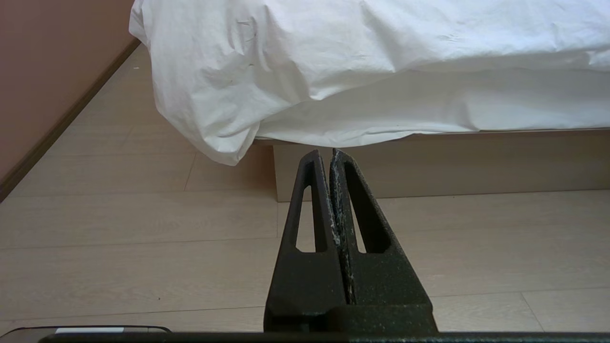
(1) Guess how far point (356, 116) is from the lens. (Unit: centimeters)
Solution: 68.2 cm
(2) Guess how far point (516, 105) is from the lens. (Unit: centimeters)
Solution: 68.2 cm
(3) Guess how far point (513, 307) is from the lens. (Unit: centimeters)
Solution: 73.1 cm
(4) Guess how far point (542, 71) is from the lens. (Unit: centimeters)
Solution: 62.1 cm
(5) Guess how far point (220, 47) is from the lens. (Unit: centimeters)
Solution: 54.8 cm
